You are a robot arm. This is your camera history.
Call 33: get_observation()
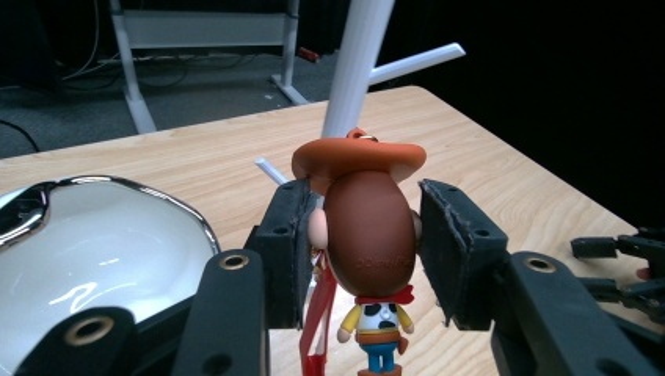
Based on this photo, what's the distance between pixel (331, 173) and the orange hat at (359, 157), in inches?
Looks like 0.5 in.
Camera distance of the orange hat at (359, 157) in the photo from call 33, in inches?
Estimated at 3.8 in.
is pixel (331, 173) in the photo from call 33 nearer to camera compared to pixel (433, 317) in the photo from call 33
yes
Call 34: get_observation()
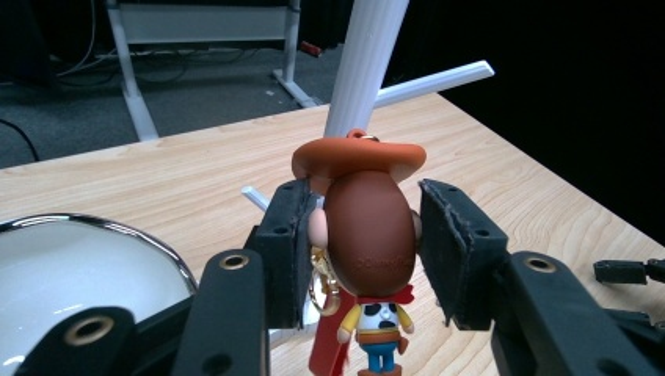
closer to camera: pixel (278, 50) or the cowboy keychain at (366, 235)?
Pretty sure it's the cowboy keychain at (366, 235).
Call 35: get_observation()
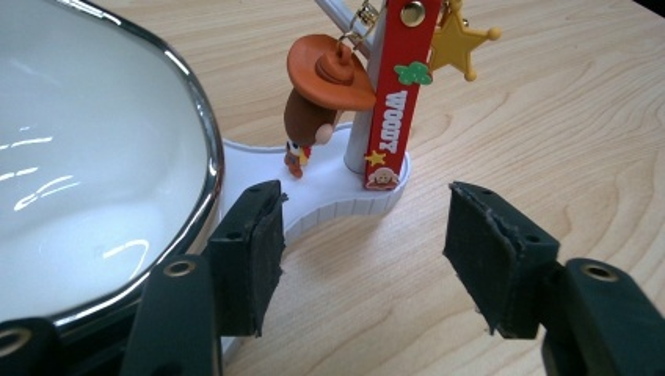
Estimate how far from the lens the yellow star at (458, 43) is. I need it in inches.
4.7 in.
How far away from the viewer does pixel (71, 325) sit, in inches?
2.5 in, roughly.
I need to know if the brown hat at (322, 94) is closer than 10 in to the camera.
yes
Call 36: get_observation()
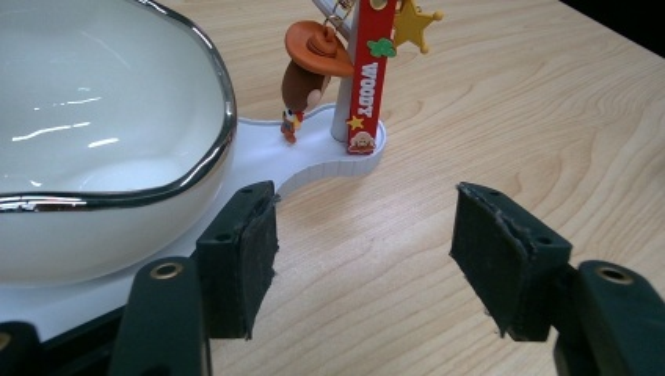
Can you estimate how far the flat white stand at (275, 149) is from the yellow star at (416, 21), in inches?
It's about 4.4 in.
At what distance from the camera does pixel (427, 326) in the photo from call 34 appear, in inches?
That's 11.3 in.
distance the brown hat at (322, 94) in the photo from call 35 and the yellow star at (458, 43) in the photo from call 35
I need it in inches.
Close to 2.0 in.
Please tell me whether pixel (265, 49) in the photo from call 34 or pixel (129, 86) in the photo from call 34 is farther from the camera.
The farther one is pixel (265, 49) in the photo from call 34.
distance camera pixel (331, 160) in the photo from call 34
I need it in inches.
It's about 3.8 in away.
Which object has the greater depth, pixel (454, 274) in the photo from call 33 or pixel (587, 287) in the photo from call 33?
Pixel (587, 287) in the photo from call 33, by depth.
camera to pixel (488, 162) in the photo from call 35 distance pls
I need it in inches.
Approximately 8.9 in.
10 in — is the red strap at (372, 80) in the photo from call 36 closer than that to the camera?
yes
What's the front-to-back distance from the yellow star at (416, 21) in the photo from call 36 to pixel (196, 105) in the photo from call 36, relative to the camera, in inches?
Pixel (196, 105) in the photo from call 36 is farther by 1.2 in.
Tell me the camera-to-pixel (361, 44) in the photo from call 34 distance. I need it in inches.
Close to 5.2 in.
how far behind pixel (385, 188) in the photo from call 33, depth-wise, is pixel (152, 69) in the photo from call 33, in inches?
Close to 68.8 in.
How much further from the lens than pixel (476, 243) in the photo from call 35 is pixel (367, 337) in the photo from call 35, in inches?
It's 2.7 in deeper.
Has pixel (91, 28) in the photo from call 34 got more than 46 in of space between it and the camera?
yes
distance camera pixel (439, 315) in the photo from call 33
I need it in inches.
It's about 12.0 in away.
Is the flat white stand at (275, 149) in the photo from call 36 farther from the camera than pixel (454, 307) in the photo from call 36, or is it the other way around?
The more distant is the flat white stand at (275, 149) in the photo from call 36.
